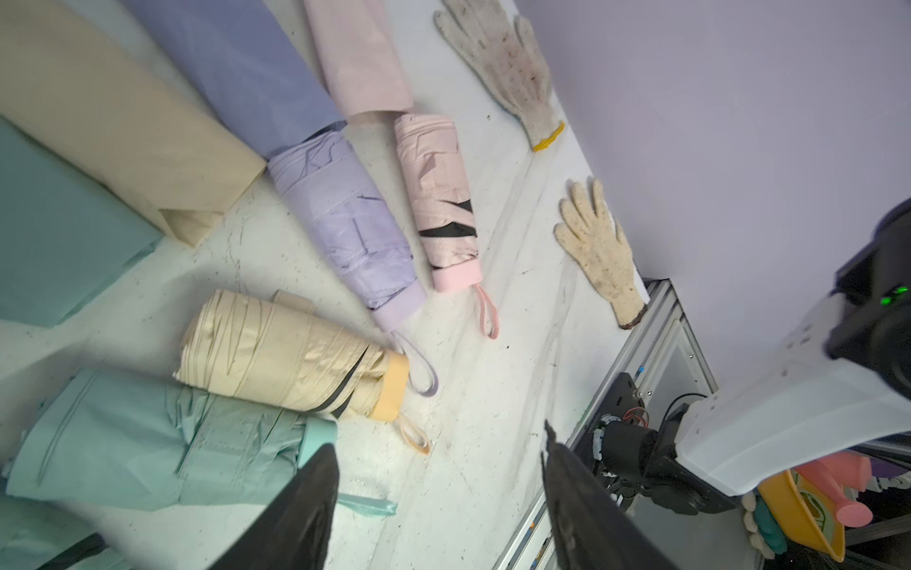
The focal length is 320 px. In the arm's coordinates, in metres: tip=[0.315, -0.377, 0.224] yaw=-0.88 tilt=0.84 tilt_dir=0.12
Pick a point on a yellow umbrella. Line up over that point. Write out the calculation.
Yellow umbrella: pixel (275, 356)
Where the gripper would land: (334, 398)
Error right in the image ~ -0.040 m
Error up in the image ~ 0.028 m
Image right, in the arm's axes = (cos(yaw), sin(yaw)) = (cos(-0.88), sin(-0.88)) = (0.637, -0.771)
Image up, in the arm's axes = (-sin(yaw), cos(yaw)) = (0.771, 0.637)
Move = error right * image right + error up * image up = -0.040 * (0.637, -0.771) + 0.028 * (0.771, 0.637) = (-0.004, 0.049) m
Target = tip + move = (0.315, -0.377) + (-0.004, 0.049) = (0.311, -0.328) m
Distance to move = sqrt((-0.004)**2 + 0.049**2) = 0.049 m
Lined up before the move (within 0.02 m)? 0.049 >= 0.02, so no
